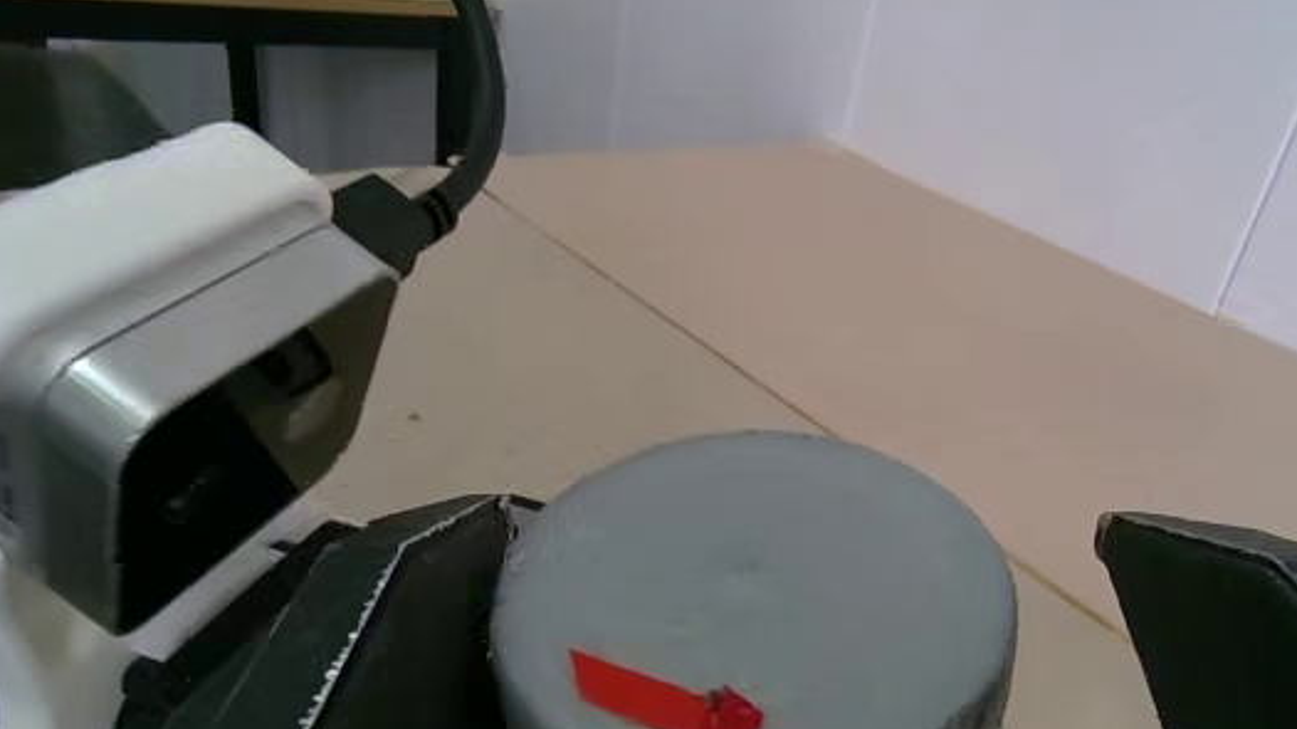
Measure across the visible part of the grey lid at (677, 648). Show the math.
Physical size ≈ 4.2 cm
Opposite edges: (495, 648), (1014, 648)
Size in the image = 1014 - 495 = 519 px
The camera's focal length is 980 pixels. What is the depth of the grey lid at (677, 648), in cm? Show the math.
Distance from the camera = focal length · physical size / size in the image = 980 · 4.2 / 519 = 7.9 cm
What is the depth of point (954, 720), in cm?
7.3
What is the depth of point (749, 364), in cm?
49.9
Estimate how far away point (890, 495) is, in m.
0.093
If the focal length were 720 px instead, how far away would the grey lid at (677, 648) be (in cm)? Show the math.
Distance from the camera = focal length · physical size / size in the image = 720 · 4.2 / 519 = 5.8 cm
